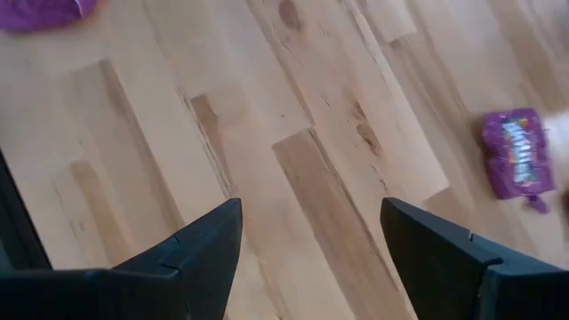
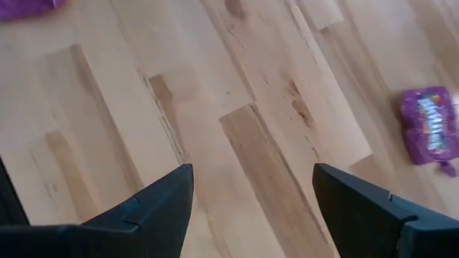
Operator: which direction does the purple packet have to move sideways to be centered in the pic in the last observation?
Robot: Left.
